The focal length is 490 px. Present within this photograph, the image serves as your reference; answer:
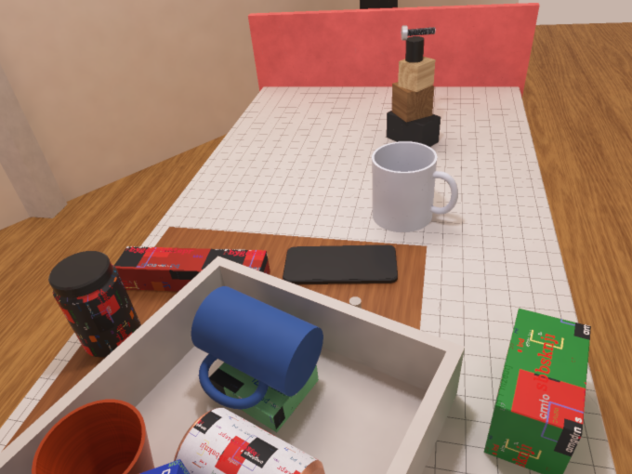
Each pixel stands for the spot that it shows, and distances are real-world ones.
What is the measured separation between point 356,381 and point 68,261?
343 mm

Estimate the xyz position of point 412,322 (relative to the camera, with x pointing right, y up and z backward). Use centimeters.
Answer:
(11.4, -10.2, -58.0)

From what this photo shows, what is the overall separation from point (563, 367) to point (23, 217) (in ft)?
8.818

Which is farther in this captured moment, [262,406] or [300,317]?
[300,317]

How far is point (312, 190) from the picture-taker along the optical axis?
829 millimetres

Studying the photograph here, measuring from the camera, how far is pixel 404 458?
37.3 cm

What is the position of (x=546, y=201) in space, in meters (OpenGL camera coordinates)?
(0.350, 0.054, -0.752)

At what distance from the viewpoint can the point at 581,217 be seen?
7.022ft

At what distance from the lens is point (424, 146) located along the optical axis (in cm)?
71.4

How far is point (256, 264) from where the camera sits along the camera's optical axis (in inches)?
24.66

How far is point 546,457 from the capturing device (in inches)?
16.27

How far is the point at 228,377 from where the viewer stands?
0.501m

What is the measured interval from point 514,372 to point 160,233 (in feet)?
1.811

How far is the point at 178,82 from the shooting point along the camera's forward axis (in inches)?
108.24

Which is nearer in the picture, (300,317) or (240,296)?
(240,296)

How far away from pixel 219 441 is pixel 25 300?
6.433ft
